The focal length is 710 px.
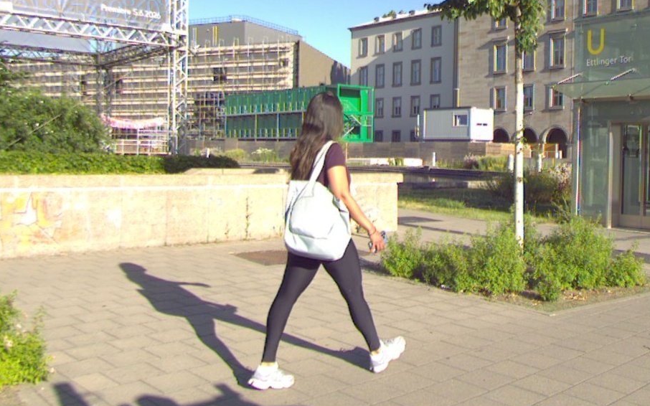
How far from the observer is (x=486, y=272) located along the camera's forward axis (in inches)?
281

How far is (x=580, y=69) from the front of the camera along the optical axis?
1461 centimetres

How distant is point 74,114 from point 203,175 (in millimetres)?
7081

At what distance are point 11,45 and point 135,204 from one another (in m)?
12.3

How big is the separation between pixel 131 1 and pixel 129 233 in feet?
27.0

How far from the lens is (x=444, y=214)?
1500 centimetres

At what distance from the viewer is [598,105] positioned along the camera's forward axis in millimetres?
14323

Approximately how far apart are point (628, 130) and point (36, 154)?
39.5 feet

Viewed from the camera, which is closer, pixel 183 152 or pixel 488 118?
pixel 183 152

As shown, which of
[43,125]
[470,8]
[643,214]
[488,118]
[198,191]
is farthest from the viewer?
[488,118]

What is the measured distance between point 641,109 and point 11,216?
1117cm

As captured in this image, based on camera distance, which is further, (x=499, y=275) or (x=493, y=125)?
(x=493, y=125)

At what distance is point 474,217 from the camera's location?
48.5 feet

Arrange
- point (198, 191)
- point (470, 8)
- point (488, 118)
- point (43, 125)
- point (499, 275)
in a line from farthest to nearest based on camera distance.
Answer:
point (488, 118) → point (43, 125) → point (198, 191) → point (470, 8) → point (499, 275)

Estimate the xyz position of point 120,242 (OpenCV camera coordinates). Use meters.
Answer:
(-2.57, 0.48, 9.36)

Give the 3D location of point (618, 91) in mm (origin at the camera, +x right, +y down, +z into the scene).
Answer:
(5926, -2160, 13800)

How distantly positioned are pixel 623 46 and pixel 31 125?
12402 mm

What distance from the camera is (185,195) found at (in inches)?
388

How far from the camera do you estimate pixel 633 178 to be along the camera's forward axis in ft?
47.6

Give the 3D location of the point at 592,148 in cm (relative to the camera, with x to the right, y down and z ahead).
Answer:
(565, -110, 1450)

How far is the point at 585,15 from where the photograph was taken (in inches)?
568

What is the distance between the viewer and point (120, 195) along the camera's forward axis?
30.6ft

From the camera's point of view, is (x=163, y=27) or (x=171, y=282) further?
(x=163, y=27)
